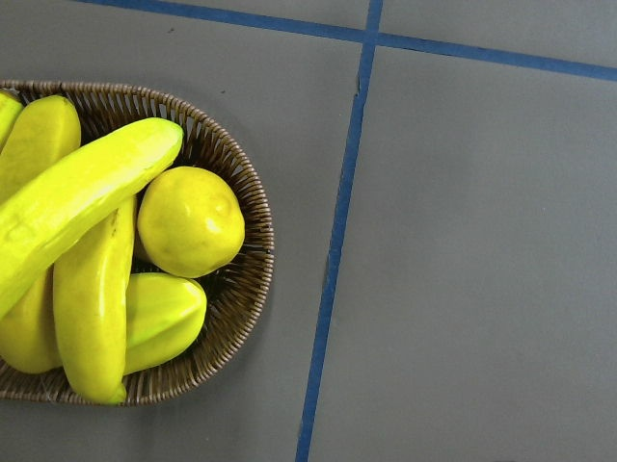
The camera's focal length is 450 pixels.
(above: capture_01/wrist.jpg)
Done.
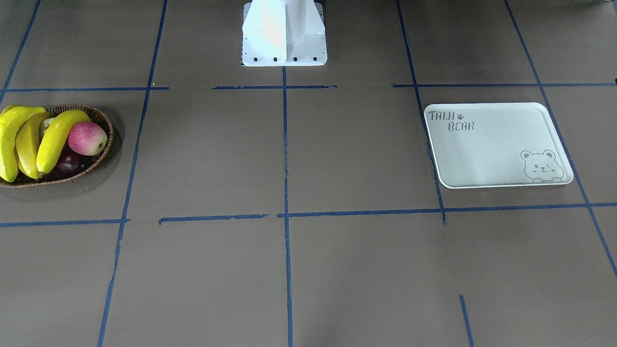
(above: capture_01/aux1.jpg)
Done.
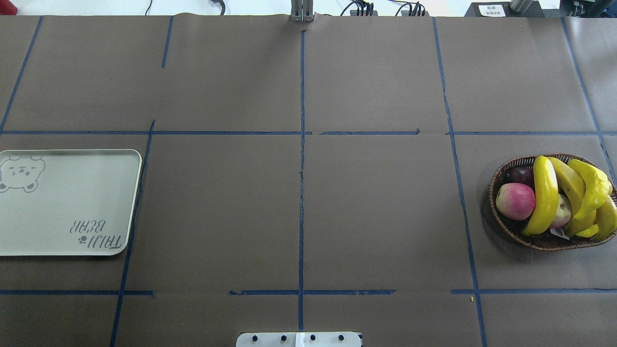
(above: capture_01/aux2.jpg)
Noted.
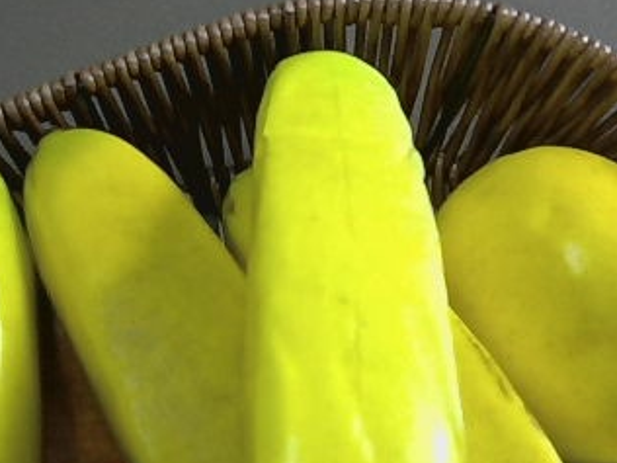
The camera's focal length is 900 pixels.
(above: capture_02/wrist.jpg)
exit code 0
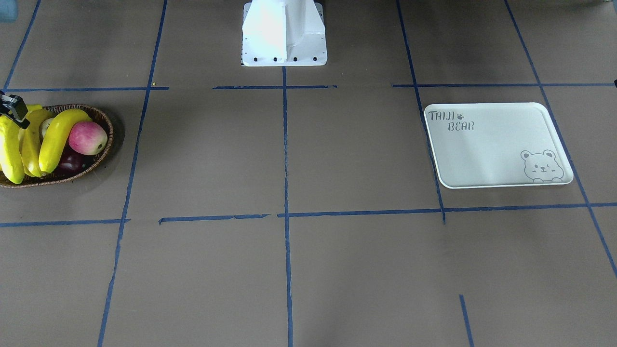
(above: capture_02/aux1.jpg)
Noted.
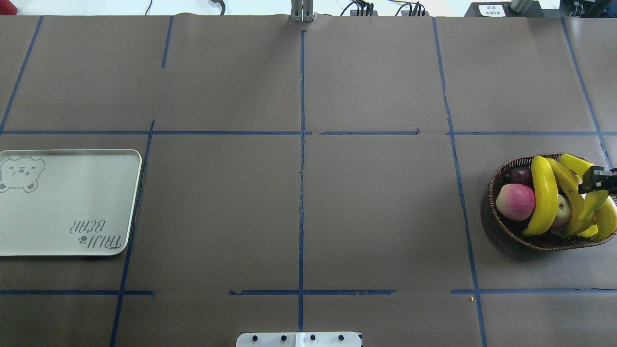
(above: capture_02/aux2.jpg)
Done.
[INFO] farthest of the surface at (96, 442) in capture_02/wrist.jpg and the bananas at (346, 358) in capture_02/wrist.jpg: surface at (96, 442) in capture_02/wrist.jpg
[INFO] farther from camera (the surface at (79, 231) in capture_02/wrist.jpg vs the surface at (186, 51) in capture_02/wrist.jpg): surface at (186, 51) in capture_02/wrist.jpg
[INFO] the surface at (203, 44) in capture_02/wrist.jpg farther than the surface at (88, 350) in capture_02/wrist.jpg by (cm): 4.7
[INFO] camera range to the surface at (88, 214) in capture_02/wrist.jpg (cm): 18.5
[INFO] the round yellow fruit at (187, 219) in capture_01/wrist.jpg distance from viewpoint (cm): 28.5
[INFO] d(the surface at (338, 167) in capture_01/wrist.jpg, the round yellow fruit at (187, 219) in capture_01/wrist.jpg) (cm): 13.2
